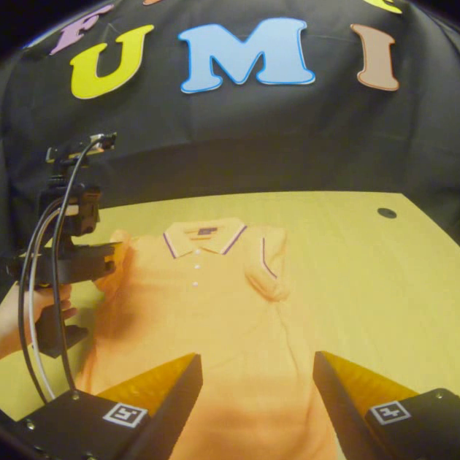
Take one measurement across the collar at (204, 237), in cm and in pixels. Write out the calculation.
Physical span ≈ 14.6 cm
Edges: (165, 241), (240, 234)
Apparent span = √((240 − 165)² + (241 − 234)²) = 75 px
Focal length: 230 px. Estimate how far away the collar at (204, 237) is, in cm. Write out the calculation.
Depth = focal length × physical span / apparent span = 230 × 14.6 / 75 = 44.8 cm
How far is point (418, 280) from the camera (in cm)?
32.7
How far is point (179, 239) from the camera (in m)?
0.429
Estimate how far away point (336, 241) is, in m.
0.425
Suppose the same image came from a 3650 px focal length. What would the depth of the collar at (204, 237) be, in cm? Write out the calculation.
Depth = focal length × physical span / apparent span = 3650 × 14.6 / 75 = 710.5 cm
